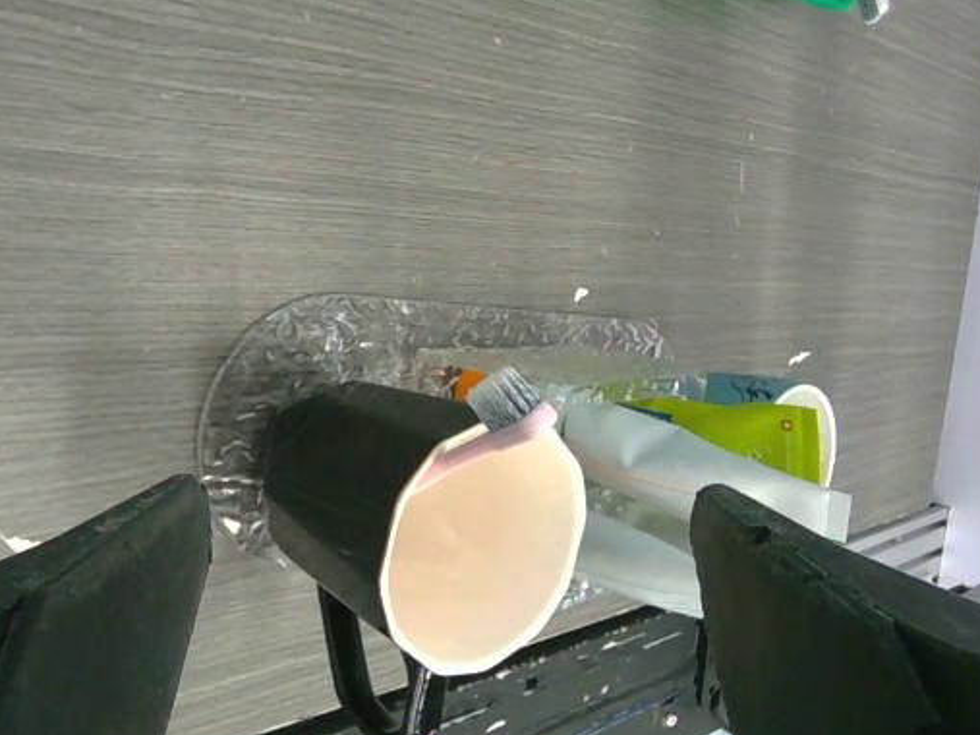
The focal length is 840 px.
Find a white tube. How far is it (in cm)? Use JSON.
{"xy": [640, 455], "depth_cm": 31.6}
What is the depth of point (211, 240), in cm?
30.7
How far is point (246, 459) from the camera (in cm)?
33.0
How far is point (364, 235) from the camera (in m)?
0.348
